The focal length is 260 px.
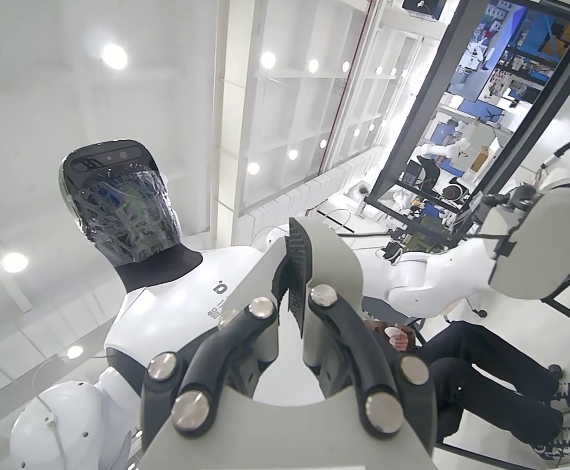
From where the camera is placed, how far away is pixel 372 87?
4.72 meters

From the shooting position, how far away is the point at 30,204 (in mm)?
2443

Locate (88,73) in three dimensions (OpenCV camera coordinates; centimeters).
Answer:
(-173.0, -139.8, 215.9)

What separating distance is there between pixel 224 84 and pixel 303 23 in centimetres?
140.5

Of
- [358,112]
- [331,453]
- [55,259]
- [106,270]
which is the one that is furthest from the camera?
[358,112]

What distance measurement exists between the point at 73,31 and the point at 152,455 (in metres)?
3.03

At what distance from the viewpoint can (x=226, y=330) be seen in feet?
0.25

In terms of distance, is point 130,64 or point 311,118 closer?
point 130,64

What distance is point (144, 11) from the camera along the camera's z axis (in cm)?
214.0

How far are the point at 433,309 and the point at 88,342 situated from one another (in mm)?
4327

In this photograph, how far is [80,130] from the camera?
2.38 metres

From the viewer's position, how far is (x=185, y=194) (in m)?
3.52

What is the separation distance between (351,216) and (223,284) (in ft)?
15.66

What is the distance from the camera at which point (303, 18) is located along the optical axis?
3.04 meters

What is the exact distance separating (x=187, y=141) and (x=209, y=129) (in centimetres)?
32.0

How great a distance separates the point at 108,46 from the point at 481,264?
305.5 centimetres

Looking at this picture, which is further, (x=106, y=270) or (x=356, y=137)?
(x=356, y=137)

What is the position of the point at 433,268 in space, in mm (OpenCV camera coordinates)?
(251, 61, 436)

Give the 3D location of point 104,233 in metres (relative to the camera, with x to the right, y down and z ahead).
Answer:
(-0.294, -0.001, 0.432)

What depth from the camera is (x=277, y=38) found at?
296.5 cm

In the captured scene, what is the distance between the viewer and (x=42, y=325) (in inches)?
122.25

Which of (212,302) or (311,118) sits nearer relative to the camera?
(212,302)

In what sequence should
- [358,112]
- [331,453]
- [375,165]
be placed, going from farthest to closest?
[375,165]
[358,112]
[331,453]
